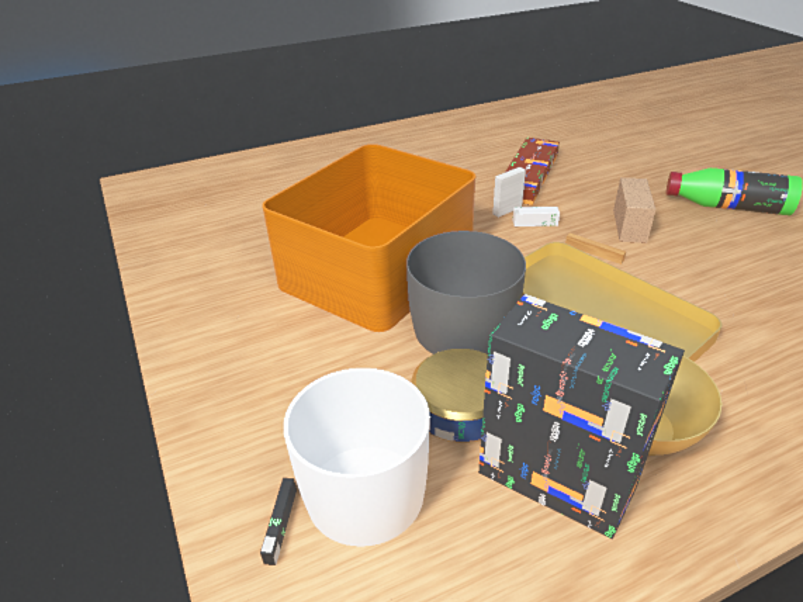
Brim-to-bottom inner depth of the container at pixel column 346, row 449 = 82 mm
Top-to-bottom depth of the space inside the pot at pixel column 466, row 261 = 74 mm
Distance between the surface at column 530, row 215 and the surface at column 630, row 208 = 117 mm
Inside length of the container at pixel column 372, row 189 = 180 mm
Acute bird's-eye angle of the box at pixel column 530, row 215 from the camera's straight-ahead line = 90 deg
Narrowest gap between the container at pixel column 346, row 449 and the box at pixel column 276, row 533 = 7 mm
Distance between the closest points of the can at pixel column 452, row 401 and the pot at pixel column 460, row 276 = 12 mm
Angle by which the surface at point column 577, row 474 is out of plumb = 0 deg
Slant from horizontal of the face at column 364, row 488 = 89 deg
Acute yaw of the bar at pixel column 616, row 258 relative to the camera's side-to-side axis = 38 deg
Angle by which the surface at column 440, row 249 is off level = 89 deg
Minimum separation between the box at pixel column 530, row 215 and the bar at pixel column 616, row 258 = 38 mm
